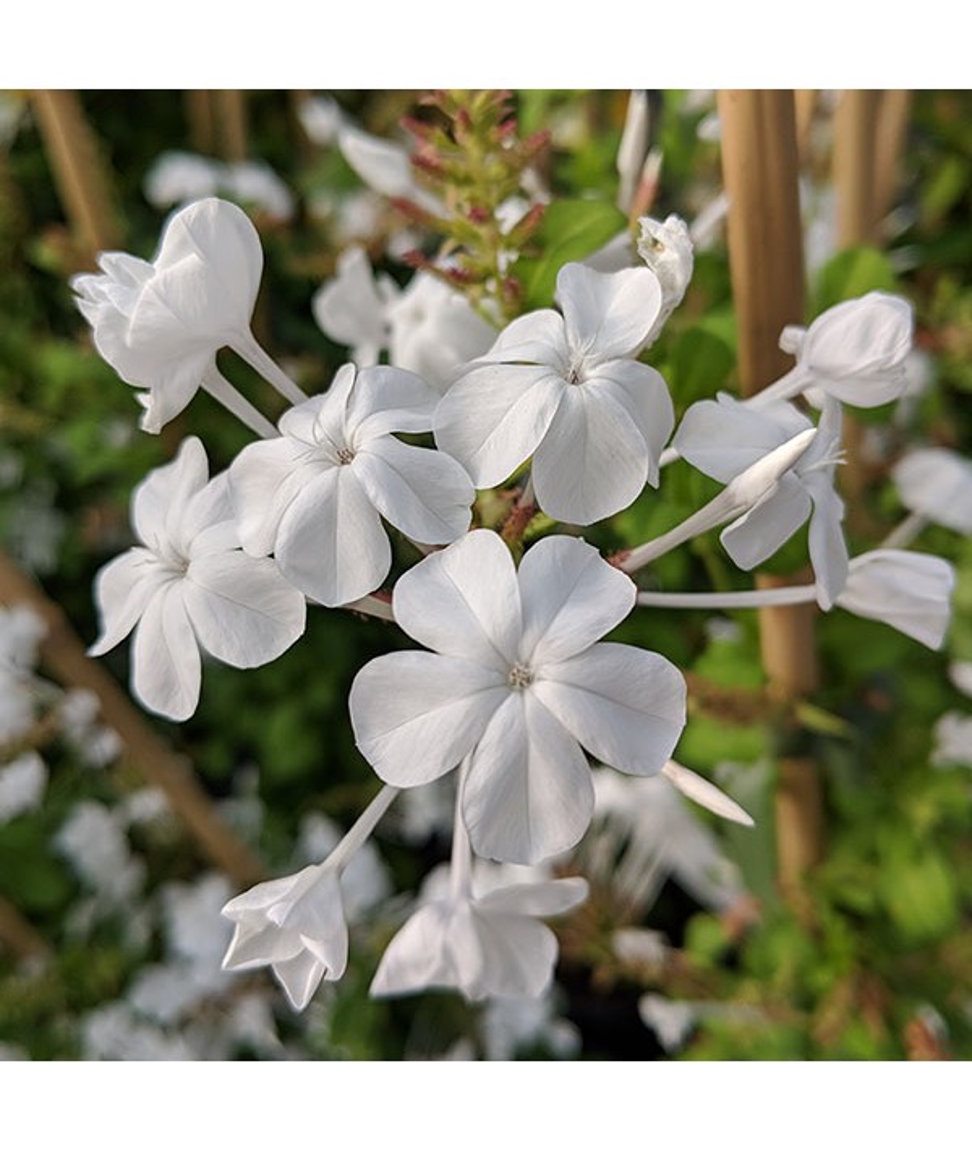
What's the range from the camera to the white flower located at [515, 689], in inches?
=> Looks like 5.5in.
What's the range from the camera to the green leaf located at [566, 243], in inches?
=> Looks like 6.5in.
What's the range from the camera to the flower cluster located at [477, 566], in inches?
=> Looks like 5.4in.
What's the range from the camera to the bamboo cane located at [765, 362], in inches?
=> Looks like 7.1in.
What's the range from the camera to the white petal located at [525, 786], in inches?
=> Looks like 5.4in.
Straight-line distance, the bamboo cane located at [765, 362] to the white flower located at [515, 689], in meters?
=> roughly 0.058m
